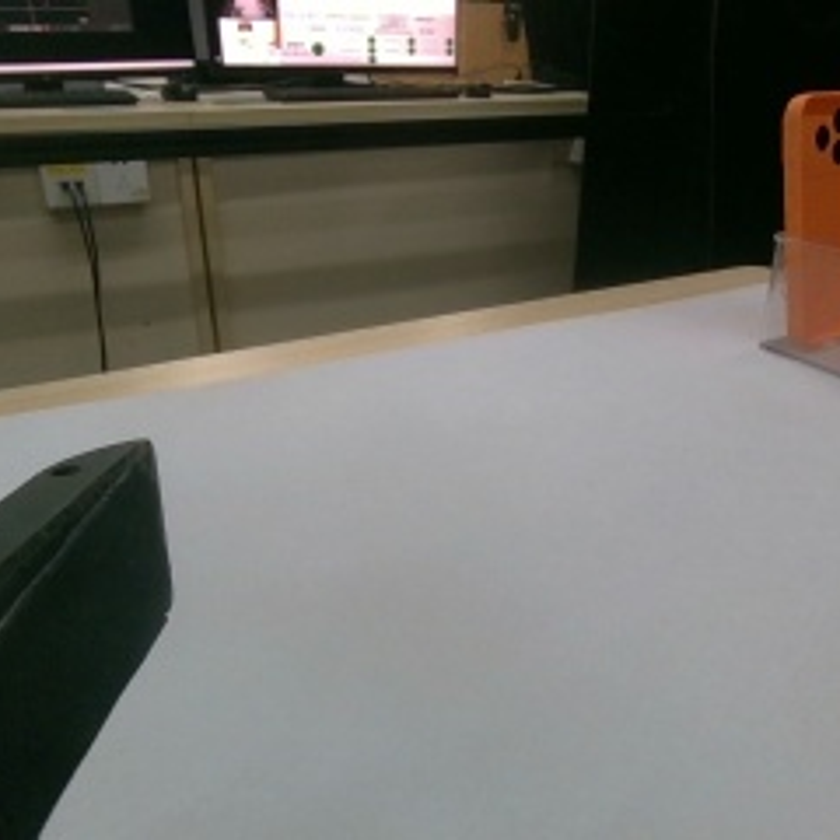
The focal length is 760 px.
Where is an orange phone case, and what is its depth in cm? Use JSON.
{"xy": [827, 117], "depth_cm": 45.5}
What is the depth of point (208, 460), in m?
0.35
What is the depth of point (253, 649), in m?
0.24
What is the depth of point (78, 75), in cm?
156.0
